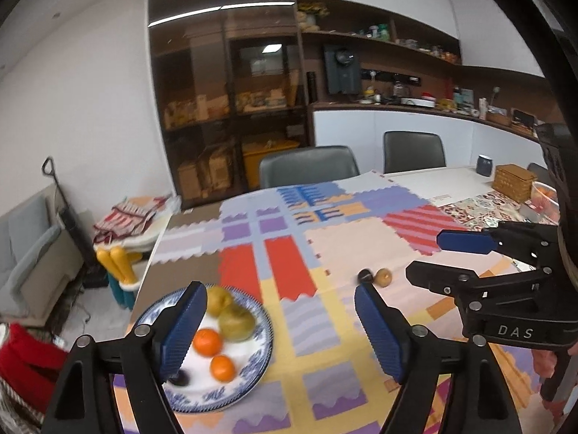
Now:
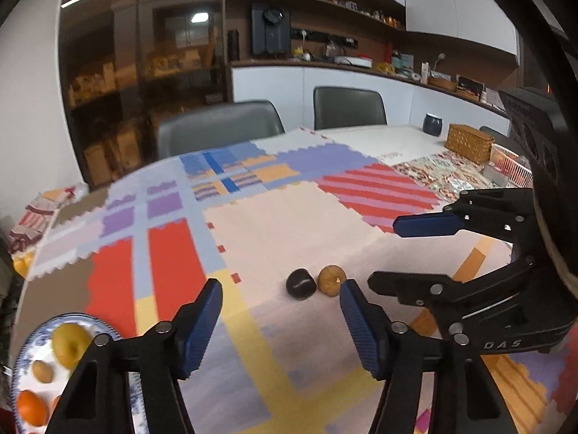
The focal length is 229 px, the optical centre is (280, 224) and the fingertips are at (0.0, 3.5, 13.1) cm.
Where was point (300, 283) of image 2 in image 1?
[365, 276]
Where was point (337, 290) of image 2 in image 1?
[386, 283]
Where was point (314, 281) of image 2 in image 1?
[373, 275]
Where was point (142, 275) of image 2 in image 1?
[263, 268]
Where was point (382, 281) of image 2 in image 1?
[417, 273]
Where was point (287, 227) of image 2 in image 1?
[360, 246]
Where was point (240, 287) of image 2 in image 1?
[330, 277]
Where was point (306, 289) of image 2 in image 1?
[368, 279]
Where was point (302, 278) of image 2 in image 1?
[366, 273]
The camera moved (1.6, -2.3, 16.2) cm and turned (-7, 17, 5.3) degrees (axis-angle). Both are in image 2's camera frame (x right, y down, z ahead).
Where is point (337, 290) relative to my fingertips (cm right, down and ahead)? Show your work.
Match in image 1: (386, 283)
Lens distortion: too large to triangulate
Estimated depth ≈ 19.6 cm
Right of the camera ≈ 5.1 cm
Down from the camera ≈ 6.0 cm
Offset = (right, down, depth) - fingertips = (5.1, 6.0, 19.6) - (0.0, 3.5, 13.1) = (5.1, 2.5, 6.5) cm
Between the fingers? no
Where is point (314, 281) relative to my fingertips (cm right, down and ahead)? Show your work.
Match in image 1: (373, 275)
Lens distortion: too large to triangulate
Estimated depth ≈ 20.2 cm
Right of the camera = (x - centre x) * depth / focal length = (314 - 280) * 20.2 / 229 = 3.0 cm
Down from the camera = (y - centre y) * depth / focal length = (281 - 224) * 20.2 / 229 = 5.0 cm
Offset = (right, down, depth) - fingertips = (3.0, 5.0, 20.2) - (0.0, 3.5, 13.1) = (3.0, 1.5, 7.1) cm
Between the fingers? no
